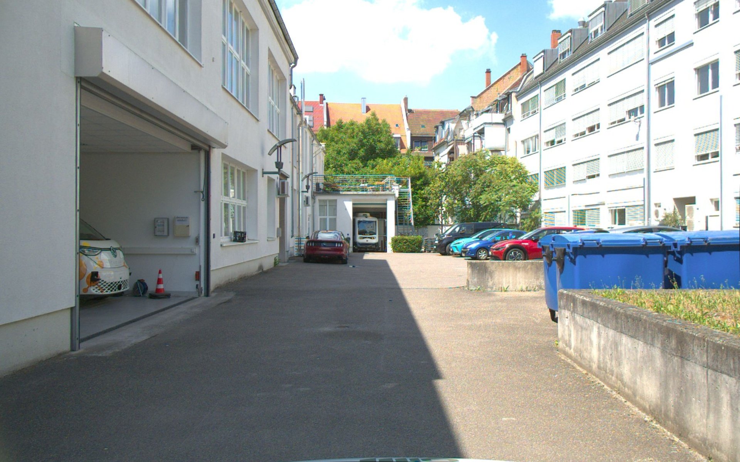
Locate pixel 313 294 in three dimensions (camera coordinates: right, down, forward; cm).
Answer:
(-138, 143, 1380)

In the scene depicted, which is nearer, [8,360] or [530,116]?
[8,360]

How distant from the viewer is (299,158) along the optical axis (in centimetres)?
3468

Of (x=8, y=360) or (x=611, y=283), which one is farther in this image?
(x=611, y=283)

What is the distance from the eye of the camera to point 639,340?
515 cm

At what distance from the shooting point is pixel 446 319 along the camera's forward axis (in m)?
10.2

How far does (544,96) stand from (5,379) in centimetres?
4787

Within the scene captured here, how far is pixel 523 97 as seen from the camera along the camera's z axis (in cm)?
5374

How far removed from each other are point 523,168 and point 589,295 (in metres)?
44.1

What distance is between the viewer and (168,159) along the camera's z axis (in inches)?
542

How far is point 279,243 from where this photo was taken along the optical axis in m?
24.0

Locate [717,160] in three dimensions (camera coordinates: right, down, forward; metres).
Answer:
(15.66, -2.92, 28.58)

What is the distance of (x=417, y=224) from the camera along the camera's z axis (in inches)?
2131

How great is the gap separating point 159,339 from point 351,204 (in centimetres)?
3513

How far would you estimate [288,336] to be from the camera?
882 centimetres

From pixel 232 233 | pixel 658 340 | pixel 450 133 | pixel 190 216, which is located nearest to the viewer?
pixel 658 340

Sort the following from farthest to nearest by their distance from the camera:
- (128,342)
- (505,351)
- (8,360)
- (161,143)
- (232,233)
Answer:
(232,233) → (161,143) → (128,342) → (505,351) → (8,360)

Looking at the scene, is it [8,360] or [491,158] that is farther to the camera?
[491,158]

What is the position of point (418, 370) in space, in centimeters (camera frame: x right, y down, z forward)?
(44, 141, 640)

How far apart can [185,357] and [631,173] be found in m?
34.1

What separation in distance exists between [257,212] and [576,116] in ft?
99.9

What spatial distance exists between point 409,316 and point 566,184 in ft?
121

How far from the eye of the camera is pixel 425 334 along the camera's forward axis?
8.71 m
